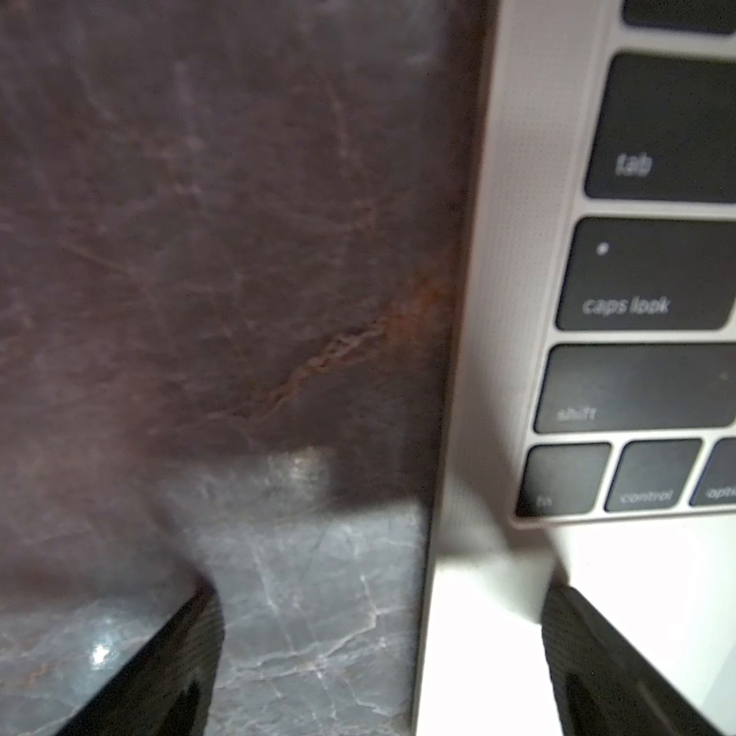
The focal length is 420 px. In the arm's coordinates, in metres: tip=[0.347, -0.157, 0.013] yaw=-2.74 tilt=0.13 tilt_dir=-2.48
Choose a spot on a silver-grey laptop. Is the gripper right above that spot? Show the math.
Silver-grey laptop: pixel (718, 426)
Going straight down, the gripper lands at: (380, 590)
Gap right in the image ≈ 0.065 m
Gap up in the image ≈ 0.042 m
Image right, in the arm's axes = (cos(yaw), sin(yaw)) = (cos(-2.74), sin(-2.74)) = (-0.920, -0.391)
Image up, in the arm's axes = (-sin(yaw), cos(yaw)) = (0.391, -0.920)
Move = gap right × image right + gap up × image up = 0.065 × (-0.920, -0.391) + 0.042 × (0.391, -0.920) = (-0.043, -0.064) m
Goal = tip + move = (0.347, -0.157) + (-0.043, -0.064) = (0.304, -0.221) m
Distance to move = √((-0.043)² + (-0.064)²) = 0.077 m
Lined up (within 0.02 m)? 0.077 ≥ 0.02, so no
